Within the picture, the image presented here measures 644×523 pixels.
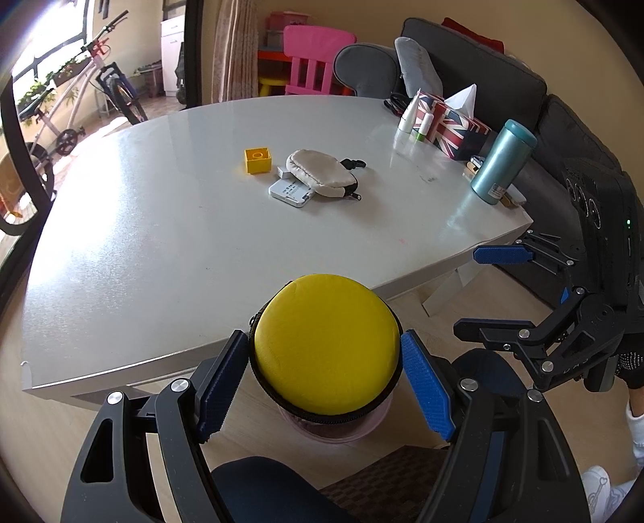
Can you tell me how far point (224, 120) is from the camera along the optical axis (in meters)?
0.38

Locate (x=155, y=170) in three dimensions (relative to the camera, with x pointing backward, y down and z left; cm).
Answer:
(-27.9, -15.1, 25.1)

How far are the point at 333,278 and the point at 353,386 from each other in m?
0.06

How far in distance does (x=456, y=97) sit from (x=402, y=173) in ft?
0.99

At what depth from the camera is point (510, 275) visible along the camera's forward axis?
37.31 inches

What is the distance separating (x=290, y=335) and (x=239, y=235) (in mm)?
162

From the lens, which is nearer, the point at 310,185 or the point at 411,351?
the point at 411,351

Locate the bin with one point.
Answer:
(333, 425)

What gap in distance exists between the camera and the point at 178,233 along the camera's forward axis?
226 millimetres

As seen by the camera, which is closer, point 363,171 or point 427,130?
point 363,171

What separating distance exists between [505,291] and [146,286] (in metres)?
1.20

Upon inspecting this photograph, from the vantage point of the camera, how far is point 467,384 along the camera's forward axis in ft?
0.23

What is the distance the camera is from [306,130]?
39.0cm

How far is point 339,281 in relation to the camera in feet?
0.42

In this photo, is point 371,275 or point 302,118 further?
point 302,118

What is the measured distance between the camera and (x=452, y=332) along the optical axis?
0.73m

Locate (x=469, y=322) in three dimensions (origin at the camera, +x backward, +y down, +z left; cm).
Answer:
(-13.5, 3.1, -9.1)

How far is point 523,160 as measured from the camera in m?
0.28

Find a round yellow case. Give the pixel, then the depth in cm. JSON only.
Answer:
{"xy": [327, 348], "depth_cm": 10.6}
